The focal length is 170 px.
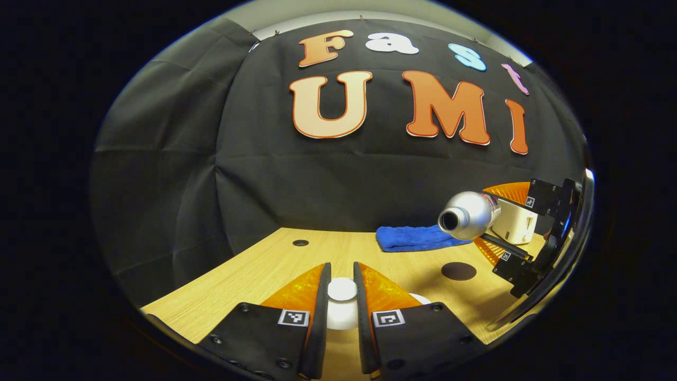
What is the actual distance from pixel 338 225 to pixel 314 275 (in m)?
0.537

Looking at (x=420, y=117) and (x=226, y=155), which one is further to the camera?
(x=226, y=155)

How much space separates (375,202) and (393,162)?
178 mm

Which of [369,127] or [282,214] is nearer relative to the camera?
[369,127]

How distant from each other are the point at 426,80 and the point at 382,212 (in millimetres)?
629

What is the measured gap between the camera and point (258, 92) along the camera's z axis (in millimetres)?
560

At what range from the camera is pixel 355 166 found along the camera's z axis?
58.8 centimetres

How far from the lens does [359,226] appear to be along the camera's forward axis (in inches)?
25.10

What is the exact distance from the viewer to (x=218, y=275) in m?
0.261

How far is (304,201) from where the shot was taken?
64.4cm

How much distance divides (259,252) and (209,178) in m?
0.396

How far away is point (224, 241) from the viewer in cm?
59.7

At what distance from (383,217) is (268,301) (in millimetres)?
577

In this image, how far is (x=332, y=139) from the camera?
0.582 meters

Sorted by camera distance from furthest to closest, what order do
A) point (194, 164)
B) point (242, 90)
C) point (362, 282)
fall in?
1. point (242, 90)
2. point (194, 164)
3. point (362, 282)

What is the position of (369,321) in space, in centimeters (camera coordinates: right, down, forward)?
(1.6, 7.3, 6.2)

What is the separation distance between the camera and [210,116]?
0.467 metres

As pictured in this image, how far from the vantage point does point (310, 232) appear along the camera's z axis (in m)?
0.646

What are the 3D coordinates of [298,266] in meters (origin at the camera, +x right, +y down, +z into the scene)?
(-0.101, 0.205, 0.378)

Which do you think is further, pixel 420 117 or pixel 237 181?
pixel 237 181

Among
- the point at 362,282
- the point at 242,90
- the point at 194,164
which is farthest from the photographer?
the point at 242,90

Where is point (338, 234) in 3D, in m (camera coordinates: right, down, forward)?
(0.001, 0.174, 0.632)

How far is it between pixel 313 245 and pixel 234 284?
310 millimetres
